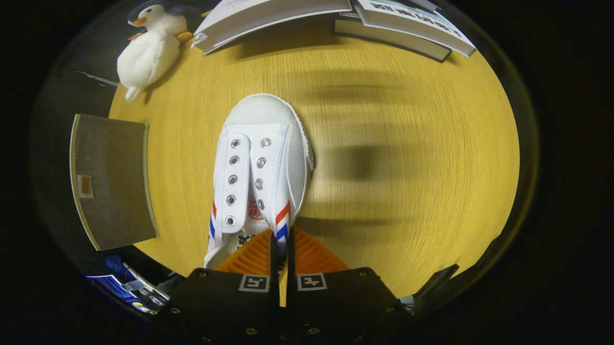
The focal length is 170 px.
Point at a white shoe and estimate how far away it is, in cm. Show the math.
Position in the image: (265, 156)
Endpoints: (213, 178), (305, 188)
Span in pixels = √((305 - 213)² + (188 - 178)²) = 93 px
True span ≈ 7.9 cm
Depth = focal length × true span / span in pixels = 170 × 7.9 / 93 = 14.4 cm
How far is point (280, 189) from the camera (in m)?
0.128
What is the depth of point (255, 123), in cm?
14.8
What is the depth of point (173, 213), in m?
0.218
